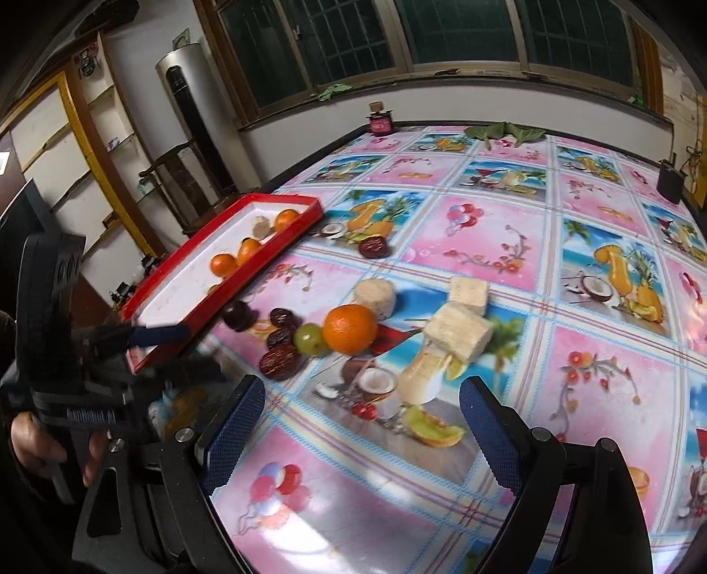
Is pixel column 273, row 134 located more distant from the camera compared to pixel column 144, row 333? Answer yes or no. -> yes
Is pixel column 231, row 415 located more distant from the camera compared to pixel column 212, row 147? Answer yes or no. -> no
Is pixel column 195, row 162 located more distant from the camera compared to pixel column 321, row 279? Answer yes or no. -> yes
